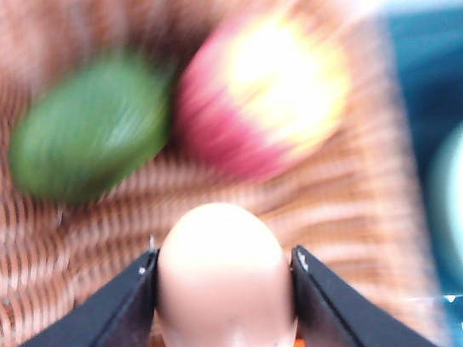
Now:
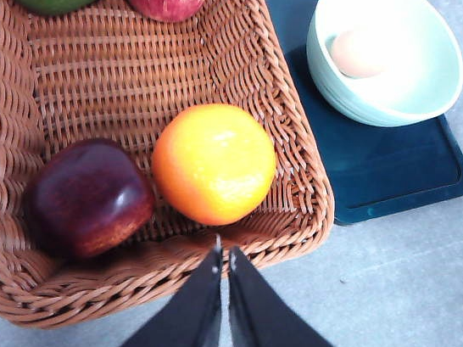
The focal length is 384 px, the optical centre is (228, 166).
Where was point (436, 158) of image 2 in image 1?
out of view
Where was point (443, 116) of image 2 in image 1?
out of view
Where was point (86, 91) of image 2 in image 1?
hidden
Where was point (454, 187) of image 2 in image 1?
out of view
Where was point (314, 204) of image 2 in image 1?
out of view
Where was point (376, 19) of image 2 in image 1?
out of view
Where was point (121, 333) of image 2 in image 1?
out of view
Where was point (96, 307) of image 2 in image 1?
out of view
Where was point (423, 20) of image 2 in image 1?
out of view
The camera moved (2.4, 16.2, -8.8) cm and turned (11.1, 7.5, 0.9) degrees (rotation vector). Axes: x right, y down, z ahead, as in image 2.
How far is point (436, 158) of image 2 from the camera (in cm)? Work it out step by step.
In image 1: out of view, so can't triangulate
Depth by eye: about 36.7 cm
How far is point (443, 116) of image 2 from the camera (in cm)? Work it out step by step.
In image 1: out of view, so can't triangulate
Depth by eye: about 38.7 cm
